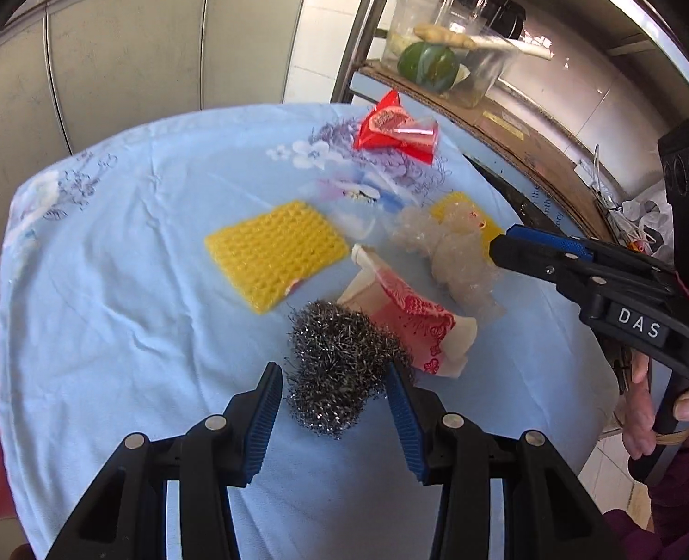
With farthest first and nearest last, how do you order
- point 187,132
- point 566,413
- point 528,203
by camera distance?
point 528,203
point 187,132
point 566,413

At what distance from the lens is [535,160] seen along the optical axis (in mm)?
349

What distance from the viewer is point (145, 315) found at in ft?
0.437

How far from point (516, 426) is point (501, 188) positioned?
1.228 feet

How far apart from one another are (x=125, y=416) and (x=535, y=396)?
27.5 cm

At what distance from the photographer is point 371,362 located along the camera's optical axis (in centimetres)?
11.2

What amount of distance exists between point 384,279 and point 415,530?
14.4 cm

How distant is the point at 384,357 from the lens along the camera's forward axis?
0.379ft

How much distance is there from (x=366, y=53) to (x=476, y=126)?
0.703 ft

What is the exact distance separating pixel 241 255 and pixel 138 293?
70mm

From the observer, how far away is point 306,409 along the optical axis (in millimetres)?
108

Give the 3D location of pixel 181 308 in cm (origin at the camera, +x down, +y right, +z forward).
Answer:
(1.5, -9.3, 14.3)

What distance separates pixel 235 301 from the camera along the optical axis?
0.155 m

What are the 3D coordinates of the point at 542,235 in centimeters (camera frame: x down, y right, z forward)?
(-3.0, 12.3, 14.5)

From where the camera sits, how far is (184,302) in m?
0.146

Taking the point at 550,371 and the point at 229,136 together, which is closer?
the point at 550,371

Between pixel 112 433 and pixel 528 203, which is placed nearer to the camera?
pixel 112 433

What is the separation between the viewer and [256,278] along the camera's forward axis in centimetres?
15.3

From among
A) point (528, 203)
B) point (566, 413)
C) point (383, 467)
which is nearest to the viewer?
point (383, 467)

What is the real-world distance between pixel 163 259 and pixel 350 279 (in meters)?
0.123

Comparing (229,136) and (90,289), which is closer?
(90,289)

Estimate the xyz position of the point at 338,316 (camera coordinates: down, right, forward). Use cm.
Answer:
(1.6, -0.2, 12.1)

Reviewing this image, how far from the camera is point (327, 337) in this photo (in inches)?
4.54
